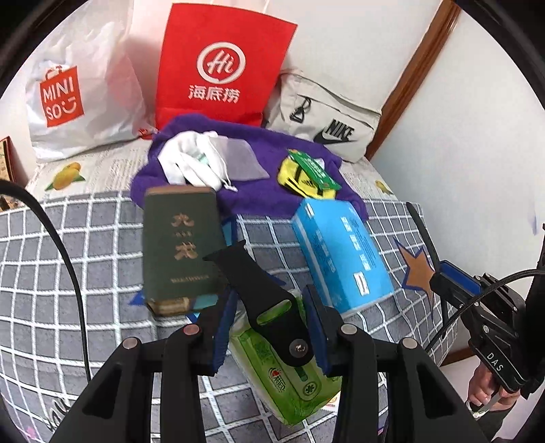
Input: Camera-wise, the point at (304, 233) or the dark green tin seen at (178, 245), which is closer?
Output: dark green tin seen at (178, 245)
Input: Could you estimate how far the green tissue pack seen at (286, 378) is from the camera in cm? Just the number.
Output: 9.4
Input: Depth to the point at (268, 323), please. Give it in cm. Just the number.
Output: 10.3
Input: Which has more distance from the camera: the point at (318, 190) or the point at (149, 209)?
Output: point at (318, 190)
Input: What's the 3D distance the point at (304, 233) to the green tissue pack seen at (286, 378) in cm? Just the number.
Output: 21.1
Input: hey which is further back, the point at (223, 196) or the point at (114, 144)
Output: point at (114, 144)
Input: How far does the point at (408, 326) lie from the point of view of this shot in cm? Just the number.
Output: 25.9
